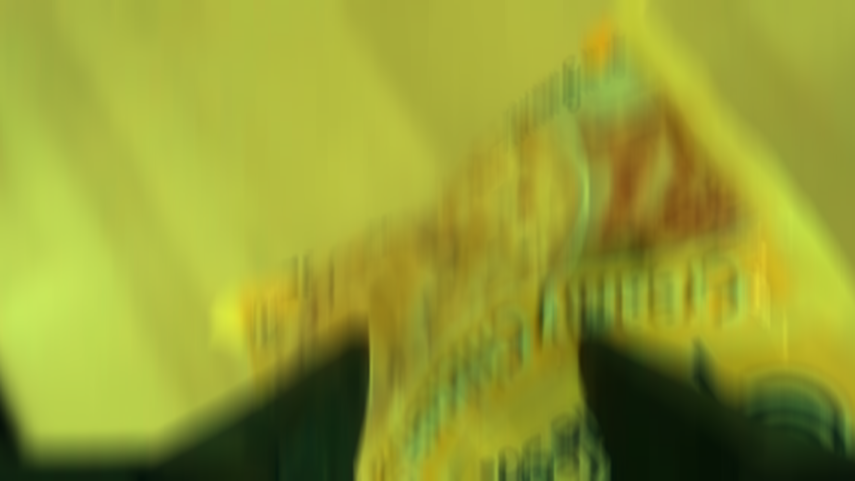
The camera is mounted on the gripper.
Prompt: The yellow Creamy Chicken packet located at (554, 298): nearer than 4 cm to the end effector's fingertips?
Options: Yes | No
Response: Yes

